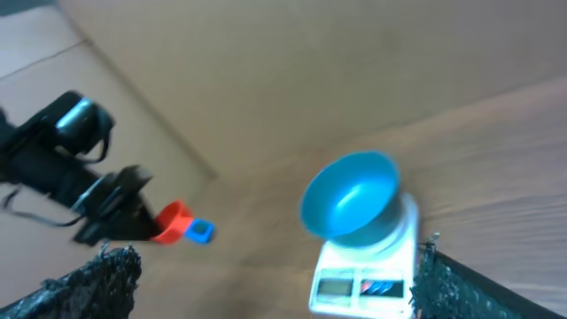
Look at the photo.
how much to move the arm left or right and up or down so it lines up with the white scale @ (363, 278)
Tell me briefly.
The offset is 12 cm right and 26 cm down.
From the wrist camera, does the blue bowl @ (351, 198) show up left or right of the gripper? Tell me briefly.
Pretty sure it's right.
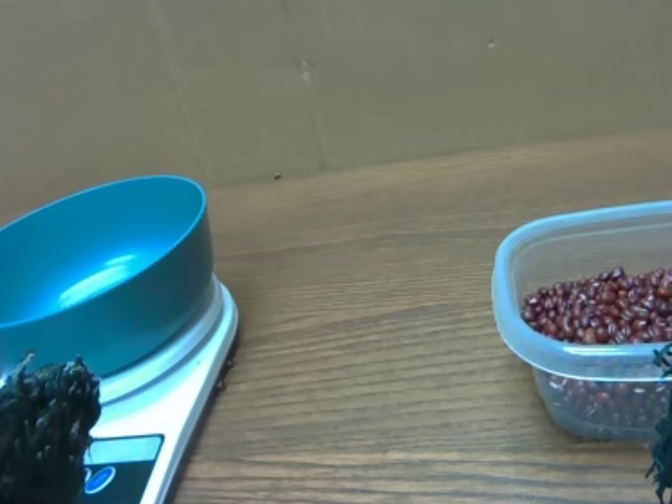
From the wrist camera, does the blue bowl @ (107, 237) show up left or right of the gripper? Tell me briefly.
Pretty sure it's left.
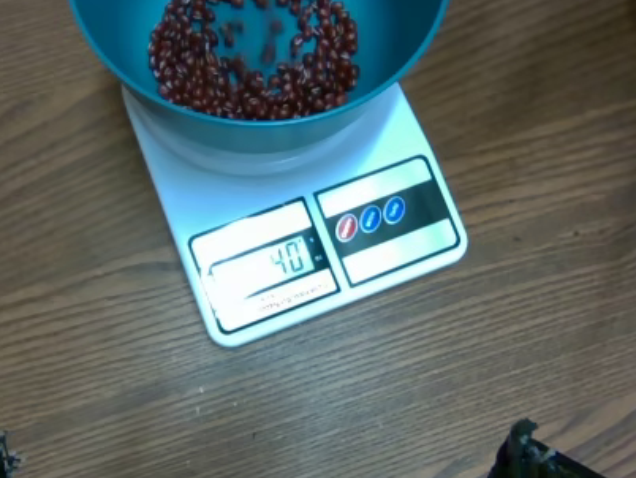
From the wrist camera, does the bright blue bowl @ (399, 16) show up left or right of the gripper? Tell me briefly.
Pretty sure it's right.
